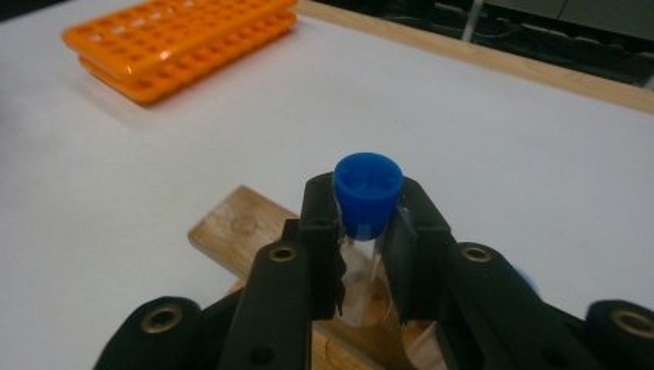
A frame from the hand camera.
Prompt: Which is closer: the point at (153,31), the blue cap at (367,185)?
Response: The blue cap at (367,185), it seems.

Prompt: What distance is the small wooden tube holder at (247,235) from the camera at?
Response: Around 14.2 cm.

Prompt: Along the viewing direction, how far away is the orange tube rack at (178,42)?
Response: The orange tube rack at (178,42) sits about 33.6 cm away.

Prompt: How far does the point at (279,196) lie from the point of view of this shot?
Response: Around 26.7 cm.

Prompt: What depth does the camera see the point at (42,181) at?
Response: Roughly 27.3 cm.

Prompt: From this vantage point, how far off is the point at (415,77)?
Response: It's about 38.5 cm away.

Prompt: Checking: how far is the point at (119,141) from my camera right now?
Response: It's 30.7 cm away.

